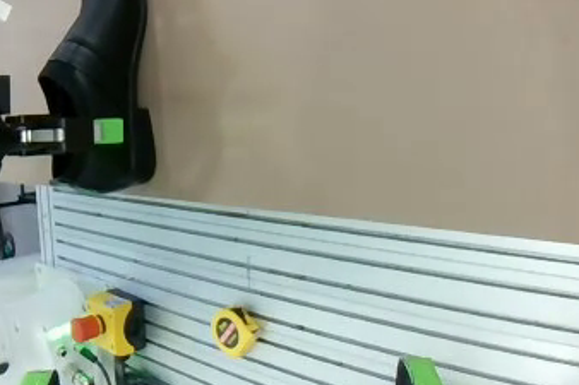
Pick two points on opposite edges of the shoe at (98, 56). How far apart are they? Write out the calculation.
Actual size ≈ 8.6 cm
Edge pixels: (50, 59), (139, 54)
Apparent size = sqrt((139 - 50)^2 + (59 - 54)^2) = 89 px
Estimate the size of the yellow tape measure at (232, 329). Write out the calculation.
Actual size ≈ 6.1 cm
Edge pixels: (216, 313), (250, 347)
Apparent size = sqrt((250 - 216)^2 + (347 - 313)^2) = 48 px
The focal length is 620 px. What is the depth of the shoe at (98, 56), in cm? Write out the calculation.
Depth = focal length * actual size / apparent size = 620 * 8.6 / 89 = 59.9 cm
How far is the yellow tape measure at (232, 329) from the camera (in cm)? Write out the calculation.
Depth = focal length * actual size / apparent size = 620 * 6.1 / 48 = 78.8 cm
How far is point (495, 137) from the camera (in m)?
0.370
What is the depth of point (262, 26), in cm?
49.4
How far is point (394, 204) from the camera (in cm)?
43.2
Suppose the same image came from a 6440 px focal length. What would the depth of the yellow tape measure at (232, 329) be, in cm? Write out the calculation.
Depth = focal length * actual size / apparent size = 6440 * 6.1 / 48 = 818.4 cm
